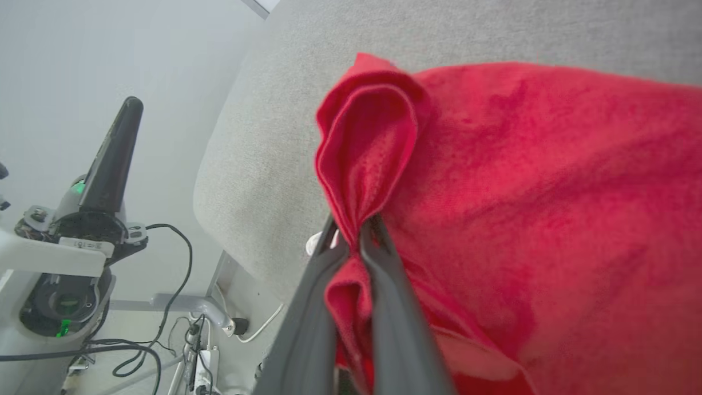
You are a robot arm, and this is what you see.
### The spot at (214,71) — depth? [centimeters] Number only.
84.7

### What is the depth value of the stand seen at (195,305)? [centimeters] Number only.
130.0

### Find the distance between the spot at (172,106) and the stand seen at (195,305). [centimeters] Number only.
92.9

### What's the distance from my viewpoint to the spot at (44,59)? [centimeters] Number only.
60.7

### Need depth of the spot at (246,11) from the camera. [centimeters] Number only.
90.1

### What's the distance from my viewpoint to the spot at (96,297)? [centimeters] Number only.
22.3

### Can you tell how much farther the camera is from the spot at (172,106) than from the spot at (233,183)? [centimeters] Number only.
42.1

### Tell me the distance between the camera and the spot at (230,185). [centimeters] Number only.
40.8

